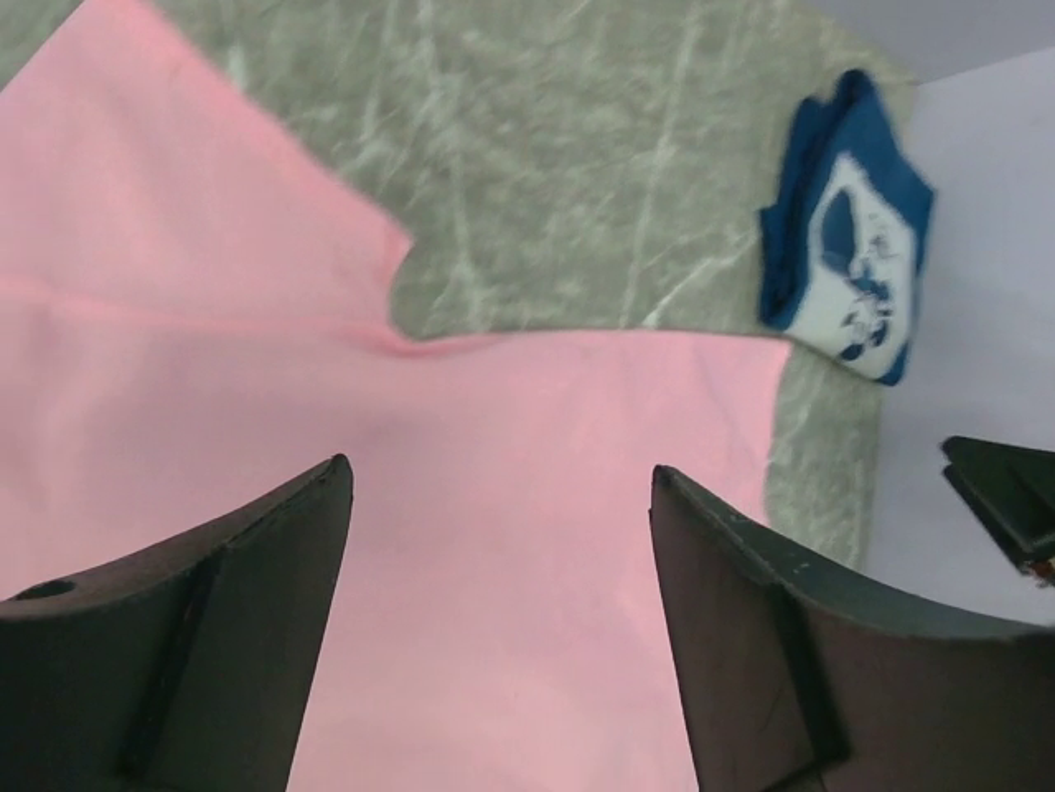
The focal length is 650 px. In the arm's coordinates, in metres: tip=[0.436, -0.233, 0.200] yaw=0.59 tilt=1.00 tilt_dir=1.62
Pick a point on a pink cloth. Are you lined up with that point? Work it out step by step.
Pink cloth: pixel (200, 345)
Going straight down, the gripper lands at: (260, 412)
Error right in the image ≈ -0.024 m
Error up in the image ≈ 0.031 m
Image right, in the arm's axes = (cos(yaw), sin(yaw)) = (cos(0.59), sin(0.59)) = (0.831, 0.556)
Image up, in the arm's axes = (-sin(yaw), cos(yaw)) = (-0.556, 0.831)
Move = error right * image right + error up * image up = -0.024 * (0.831, 0.556) + 0.031 * (-0.556, 0.831) = (-0.037, 0.012) m
Goal = tip + move = (0.436, -0.233) + (-0.037, 0.012) = (0.399, -0.221) m
Distance to move = sqrt((-0.037)^2 + 0.012^2) = 0.039 m
Lined up (within 0.02 m)? 0.039 >= 0.02, so no
